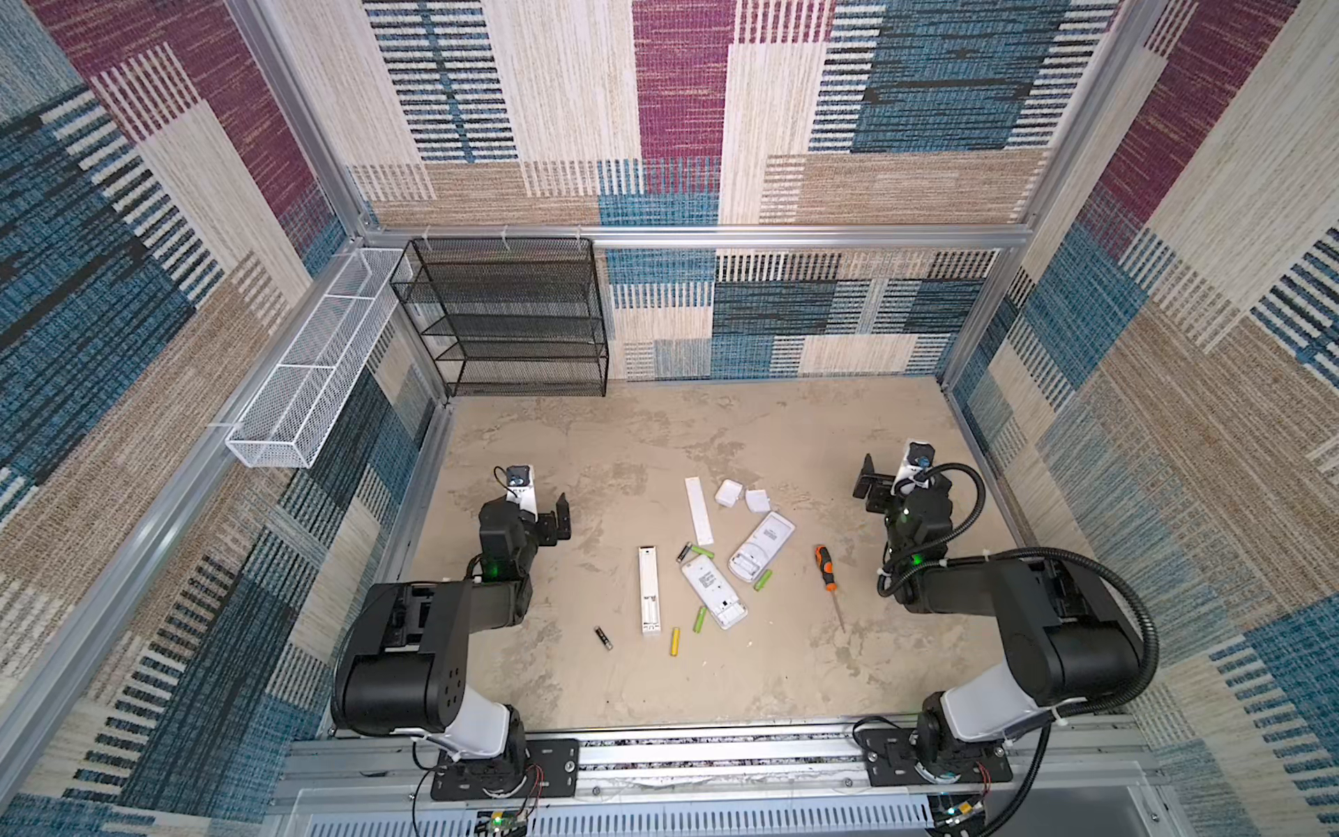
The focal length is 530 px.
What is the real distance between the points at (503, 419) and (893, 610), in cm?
86.9
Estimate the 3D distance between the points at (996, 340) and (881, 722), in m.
0.801
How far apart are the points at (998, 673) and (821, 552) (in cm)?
39.7
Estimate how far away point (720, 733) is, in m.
0.797
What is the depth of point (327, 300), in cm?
82.5
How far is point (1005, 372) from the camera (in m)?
1.077
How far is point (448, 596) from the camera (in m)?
0.494
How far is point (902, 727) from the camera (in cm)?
72.7
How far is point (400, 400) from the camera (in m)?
1.098
